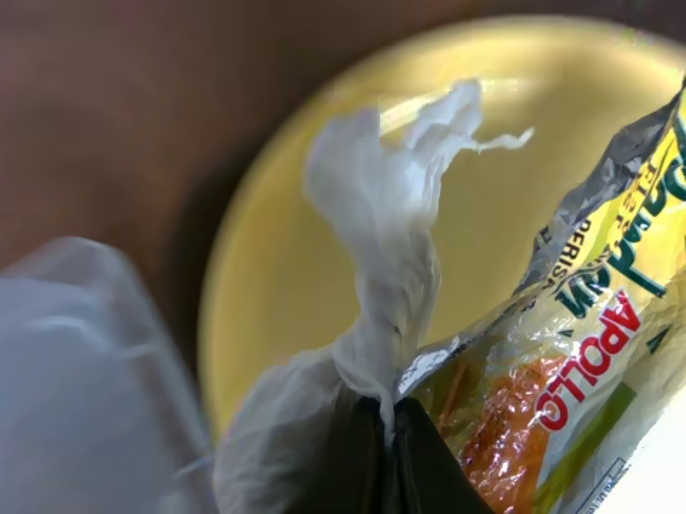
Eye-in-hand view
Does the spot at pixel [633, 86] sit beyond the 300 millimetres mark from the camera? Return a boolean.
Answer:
False
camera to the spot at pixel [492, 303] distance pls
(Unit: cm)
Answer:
Roughly 14.3 centimetres
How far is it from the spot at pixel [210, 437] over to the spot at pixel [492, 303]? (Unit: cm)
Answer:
Roughly 10.4 centimetres
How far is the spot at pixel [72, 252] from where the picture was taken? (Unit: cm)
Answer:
Roughly 18.5 centimetres
